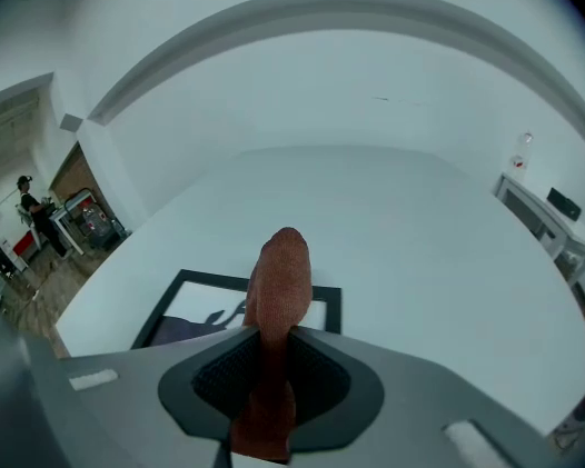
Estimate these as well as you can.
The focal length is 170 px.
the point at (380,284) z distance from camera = 6.7 in
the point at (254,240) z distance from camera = 9.4 in
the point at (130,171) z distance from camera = 45.7 in
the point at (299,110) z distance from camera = 29.0 in
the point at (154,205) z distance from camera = 54.0 in
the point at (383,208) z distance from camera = 11.5 in
